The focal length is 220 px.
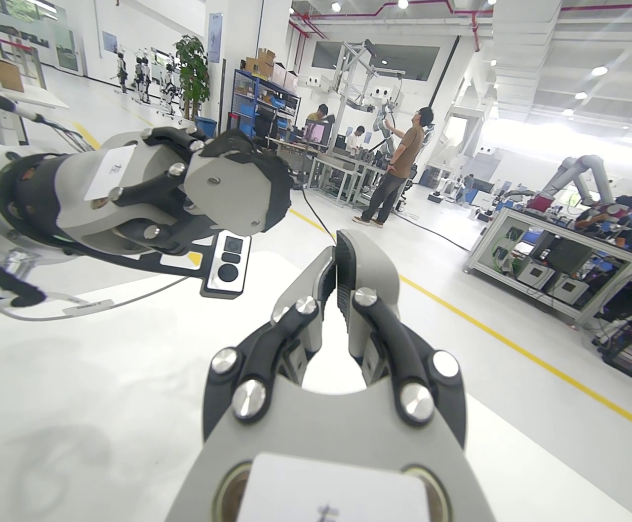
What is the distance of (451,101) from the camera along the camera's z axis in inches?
207.08

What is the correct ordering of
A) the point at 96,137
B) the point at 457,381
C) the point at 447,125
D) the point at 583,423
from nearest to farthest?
the point at 457,381 → the point at 583,423 → the point at 96,137 → the point at 447,125

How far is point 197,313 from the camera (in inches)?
16.24

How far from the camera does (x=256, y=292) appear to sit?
1.686 ft

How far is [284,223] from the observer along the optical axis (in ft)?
8.650

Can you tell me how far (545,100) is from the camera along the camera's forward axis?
5028mm

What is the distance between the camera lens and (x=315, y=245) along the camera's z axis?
7.798 ft

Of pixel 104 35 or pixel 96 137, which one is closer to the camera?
pixel 96 137

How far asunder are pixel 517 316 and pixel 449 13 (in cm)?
558.7

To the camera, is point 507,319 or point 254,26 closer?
point 507,319

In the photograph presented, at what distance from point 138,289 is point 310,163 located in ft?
13.669

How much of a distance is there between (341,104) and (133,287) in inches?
186.70

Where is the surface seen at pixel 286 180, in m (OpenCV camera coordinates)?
(-0.029, -0.038, 0.131)

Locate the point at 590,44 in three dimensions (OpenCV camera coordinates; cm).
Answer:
(417.1, -325.5, 353.2)

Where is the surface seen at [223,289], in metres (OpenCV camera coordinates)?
(-0.106, 0.044, 0.210)

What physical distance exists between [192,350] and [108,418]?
0.109 metres

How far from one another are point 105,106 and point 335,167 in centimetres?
458.5

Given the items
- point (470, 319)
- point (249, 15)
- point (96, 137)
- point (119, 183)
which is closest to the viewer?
point (119, 183)

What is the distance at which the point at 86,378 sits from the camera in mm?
275

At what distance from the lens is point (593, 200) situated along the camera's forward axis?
8.325 feet

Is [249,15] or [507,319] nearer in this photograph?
[507,319]

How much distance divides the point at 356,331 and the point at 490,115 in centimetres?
787.4

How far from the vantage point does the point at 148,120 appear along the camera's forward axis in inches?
171.06
